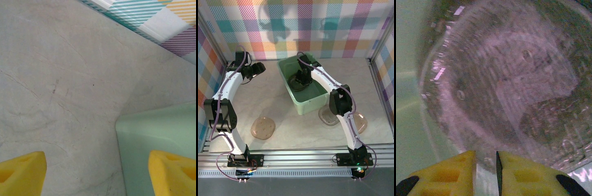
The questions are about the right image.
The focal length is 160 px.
**Question:** How far away from the viewer does the spot at pixel (397, 35) sit? In cm, please. Roughly is fine.
**Answer:** 12 cm

**Question:** depth of the spot at pixel (419, 24)
In cm, please. Roughly is fine.
**Answer:** 12 cm

**Question:** Would you say the spot at pixel (413, 50) sits under 20 cm away from the camera?
**Answer:** yes

